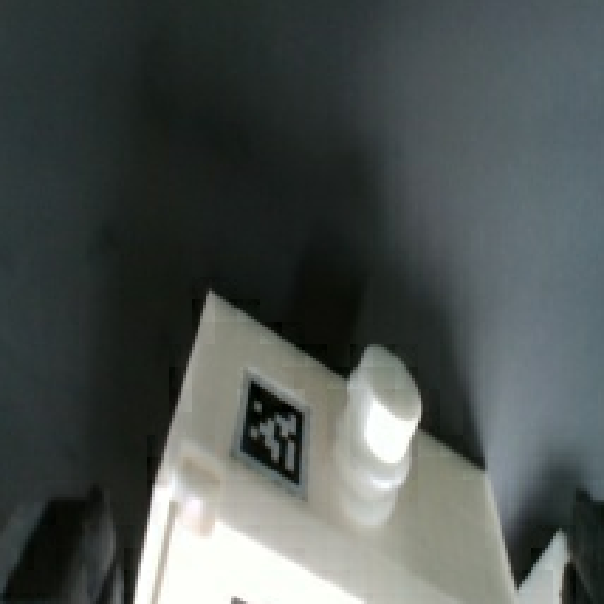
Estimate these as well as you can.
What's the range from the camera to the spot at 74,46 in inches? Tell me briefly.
Roughly 5.7 in.
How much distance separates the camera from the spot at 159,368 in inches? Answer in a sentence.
The depth is 7.1 in.
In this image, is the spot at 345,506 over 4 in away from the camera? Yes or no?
Yes.
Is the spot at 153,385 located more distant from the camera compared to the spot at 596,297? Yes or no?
Yes.
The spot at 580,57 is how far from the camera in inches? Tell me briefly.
5.3 in or so.
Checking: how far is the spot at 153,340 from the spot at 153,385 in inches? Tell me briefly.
About 0.5 in, straight-line.
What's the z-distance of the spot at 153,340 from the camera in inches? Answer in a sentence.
That's 6.9 in.
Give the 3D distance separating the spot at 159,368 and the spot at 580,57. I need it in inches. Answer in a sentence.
I get 6.3 in.
